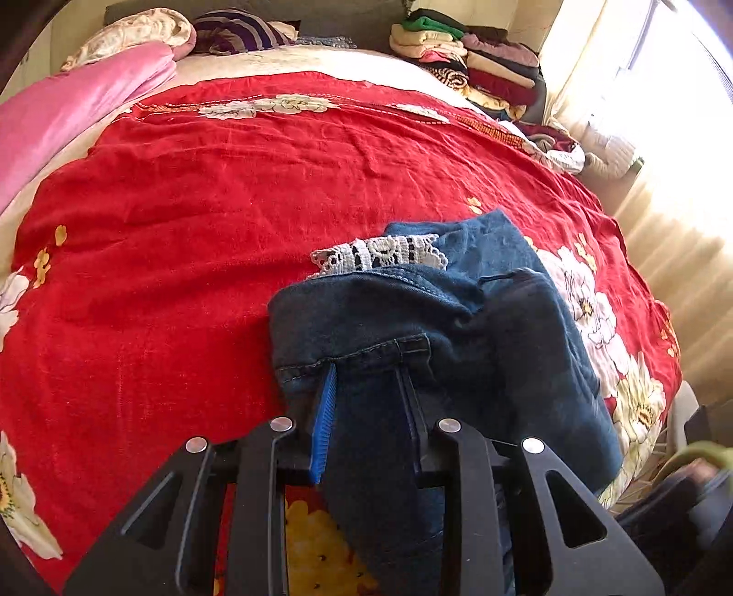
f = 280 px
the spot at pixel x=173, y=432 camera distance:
3.8 inches
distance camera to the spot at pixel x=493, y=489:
1.9 inches
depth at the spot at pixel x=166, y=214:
6.3 inches
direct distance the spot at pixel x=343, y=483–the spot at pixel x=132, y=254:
7.3 inches
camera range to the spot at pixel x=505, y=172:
13.6 inches
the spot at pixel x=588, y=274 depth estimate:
9.8 inches
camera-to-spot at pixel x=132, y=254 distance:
5.5 inches
